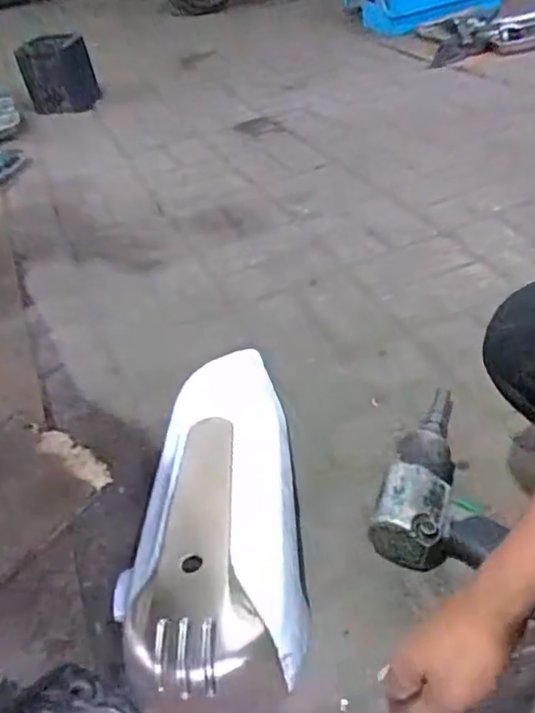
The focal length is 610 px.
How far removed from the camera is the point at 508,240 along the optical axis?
106.5 cm

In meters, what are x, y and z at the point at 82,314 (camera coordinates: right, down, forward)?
(-0.318, -0.073, 1.068)

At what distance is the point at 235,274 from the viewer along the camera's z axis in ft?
3.58

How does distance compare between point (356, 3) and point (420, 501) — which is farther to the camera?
point (356, 3)

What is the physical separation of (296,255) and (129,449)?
0.49m

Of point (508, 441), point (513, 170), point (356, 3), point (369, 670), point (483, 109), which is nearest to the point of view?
point (369, 670)

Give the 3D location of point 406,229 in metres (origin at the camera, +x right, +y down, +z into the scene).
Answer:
(0.267, -0.245, 1.151)

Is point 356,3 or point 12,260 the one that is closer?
point 12,260

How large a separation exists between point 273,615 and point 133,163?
1141 mm

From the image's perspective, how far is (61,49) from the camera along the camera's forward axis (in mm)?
1805

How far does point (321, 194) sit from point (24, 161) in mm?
811

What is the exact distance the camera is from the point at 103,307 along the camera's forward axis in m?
1.08

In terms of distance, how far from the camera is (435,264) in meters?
1.04

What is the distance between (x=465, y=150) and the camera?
4.442 feet

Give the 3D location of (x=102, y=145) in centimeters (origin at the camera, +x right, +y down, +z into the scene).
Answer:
(-41.3, -53.1, 154.5)

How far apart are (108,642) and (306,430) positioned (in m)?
0.33

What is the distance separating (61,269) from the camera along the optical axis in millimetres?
1176

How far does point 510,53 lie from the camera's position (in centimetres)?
187.2

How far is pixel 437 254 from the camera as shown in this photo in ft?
3.49

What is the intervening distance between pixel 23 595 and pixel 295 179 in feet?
3.35

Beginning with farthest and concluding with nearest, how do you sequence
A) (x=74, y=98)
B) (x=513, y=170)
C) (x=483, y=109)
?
(x=74, y=98), (x=483, y=109), (x=513, y=170)

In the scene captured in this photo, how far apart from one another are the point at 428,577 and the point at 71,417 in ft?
1.69
